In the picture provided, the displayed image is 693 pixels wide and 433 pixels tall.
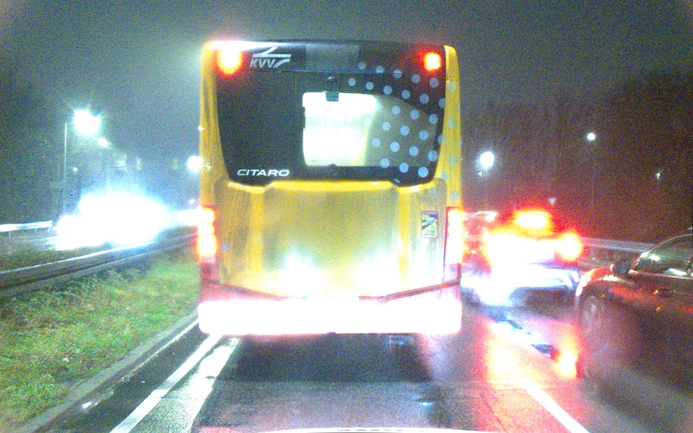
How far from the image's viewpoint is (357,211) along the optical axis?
5.33m

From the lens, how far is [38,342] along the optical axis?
5968mm

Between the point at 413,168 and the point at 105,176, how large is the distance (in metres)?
71.4

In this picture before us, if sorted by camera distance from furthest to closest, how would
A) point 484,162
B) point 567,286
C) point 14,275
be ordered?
point 567,286, point 14,275, point 484,162

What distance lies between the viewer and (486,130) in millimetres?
5470

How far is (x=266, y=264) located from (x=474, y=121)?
7.47ft

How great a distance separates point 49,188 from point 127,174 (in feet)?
65.5

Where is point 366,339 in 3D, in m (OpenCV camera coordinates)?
(0.13, 1.09, 5.29)

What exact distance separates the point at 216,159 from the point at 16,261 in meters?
3.33

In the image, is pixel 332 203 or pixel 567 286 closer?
pixel 332 203

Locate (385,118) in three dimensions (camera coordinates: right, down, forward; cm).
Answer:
(31, -83, 537)

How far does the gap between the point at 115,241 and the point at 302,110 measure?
8294mm

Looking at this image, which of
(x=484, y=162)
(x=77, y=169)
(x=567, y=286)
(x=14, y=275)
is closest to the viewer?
(x=484, y=162)

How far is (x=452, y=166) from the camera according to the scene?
5.43 m

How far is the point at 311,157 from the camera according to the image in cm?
536

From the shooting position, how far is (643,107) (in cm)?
3763

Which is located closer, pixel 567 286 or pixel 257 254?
pixel 257 254

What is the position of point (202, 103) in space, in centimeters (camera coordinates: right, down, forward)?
(-136, -95, 531)

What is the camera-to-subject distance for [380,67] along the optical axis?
212 inches

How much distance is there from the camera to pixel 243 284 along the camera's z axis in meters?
5.33

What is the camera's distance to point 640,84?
117ft

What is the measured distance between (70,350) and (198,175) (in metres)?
2.23

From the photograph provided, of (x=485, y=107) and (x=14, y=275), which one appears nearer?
(x=485, y=107)
